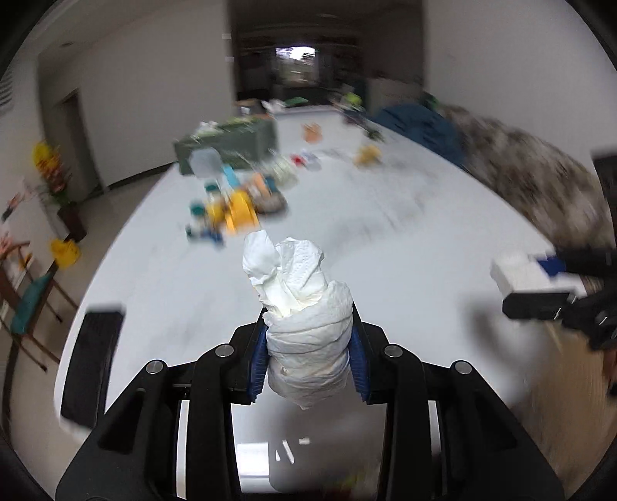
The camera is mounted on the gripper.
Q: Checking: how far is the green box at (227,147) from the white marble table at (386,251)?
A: Roughly 41.3 cm.
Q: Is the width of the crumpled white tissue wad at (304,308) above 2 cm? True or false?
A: True.
